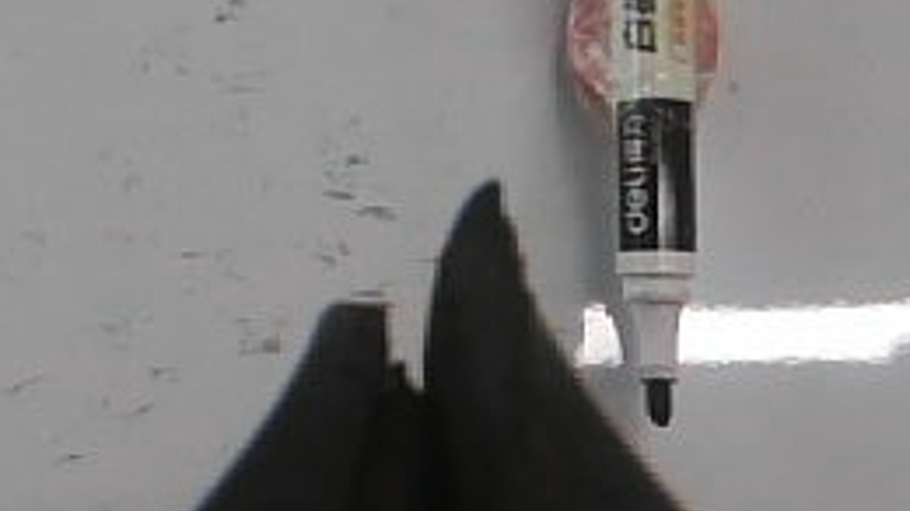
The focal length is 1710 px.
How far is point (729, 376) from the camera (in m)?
0.329
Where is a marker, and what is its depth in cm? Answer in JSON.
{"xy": [638, 1], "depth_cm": 32.0}
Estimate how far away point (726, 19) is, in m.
0.344
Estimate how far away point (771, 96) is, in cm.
34.1
